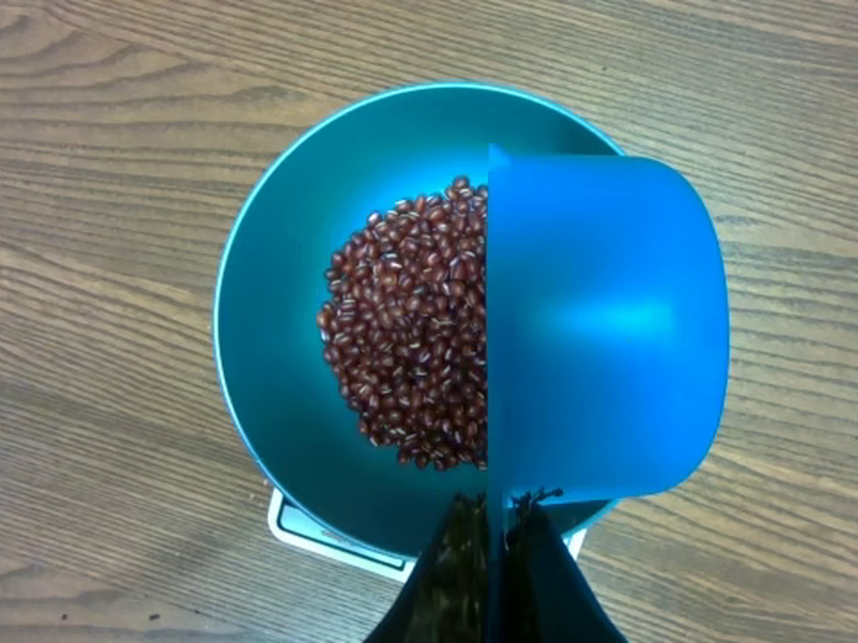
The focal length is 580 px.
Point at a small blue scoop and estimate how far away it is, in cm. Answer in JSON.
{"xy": [633, 340], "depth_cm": 9.3}
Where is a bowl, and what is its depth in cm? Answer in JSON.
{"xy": [406, 140], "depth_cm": 22.6}
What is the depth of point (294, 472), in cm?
20.8
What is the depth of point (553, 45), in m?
0.300
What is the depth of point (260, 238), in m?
0.211
